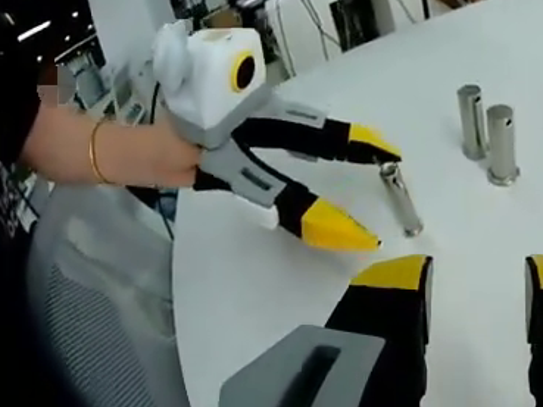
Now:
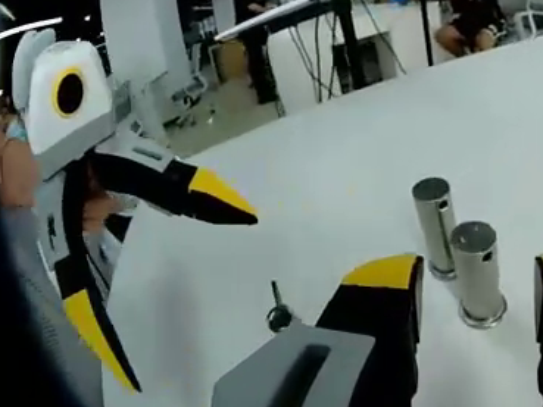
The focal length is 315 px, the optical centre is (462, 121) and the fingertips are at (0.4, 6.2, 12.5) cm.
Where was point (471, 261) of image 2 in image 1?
[498, 128]
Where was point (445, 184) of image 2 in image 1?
[477, 88]
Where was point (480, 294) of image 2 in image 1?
[502, 158]
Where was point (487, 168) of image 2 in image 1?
[496, 89]
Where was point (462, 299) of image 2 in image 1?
[490, 166]
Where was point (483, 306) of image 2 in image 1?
[504, 168]
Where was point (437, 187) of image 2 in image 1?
[472, 89]
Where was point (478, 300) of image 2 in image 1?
[501, 163]
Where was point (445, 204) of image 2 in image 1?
[478, 99]
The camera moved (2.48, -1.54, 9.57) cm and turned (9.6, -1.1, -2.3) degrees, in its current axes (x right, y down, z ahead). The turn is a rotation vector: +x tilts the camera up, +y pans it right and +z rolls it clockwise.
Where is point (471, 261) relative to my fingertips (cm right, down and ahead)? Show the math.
Match in image 1: (498, 128)
Lens distortion: too large to triangulate
Estimated depth ≈ 12.0 cm
Right of the camera ≈ 0.4 cm
Down from the camera ≈ 5.8 cm
From the fingertips = (right, down, depth) - fingertips = (0.4, 5.8, 12.0) - (0.4, 6.2, 12.5) = (0.0, -0.4, -0.5) cm
Between the fingers? yes
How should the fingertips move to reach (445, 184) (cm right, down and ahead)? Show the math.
Match in image 1: (477, 88)
Lens distortion: small
Corrected for the turn = (477, 88) rotated by (-9.6, 1.1, 2.3) degrees = (483, 142)
Disparity in y = 142 - 184 = -42 px
Pixels from centre = 142 - 121 = 21 px
Depth = (focal length * move down - pixels from centre * move ahead) / disparity = (315 * (-1.54) - 21 * 9.57) / (-42) = (-485.1 - 200.97) / (-42) = -686.07 / (-42) = 16.3 cm
Right of the camera = (x - centre x) * depth / focal length = (445 - 462) * 16.3 / 315 = -0.9 cm
Down from the camera = (y - centre y) * depth / focal length = (184 - 121) * 16.3 / 315 = 3.3 cm
From the fingertips = (right, down, depth) - fingertips = (-0.9, 3.3, 16.3) - (0.4, 6.2, 12.5) = (-1.3, -2.9, 3.8) cm
Between the fingers? no
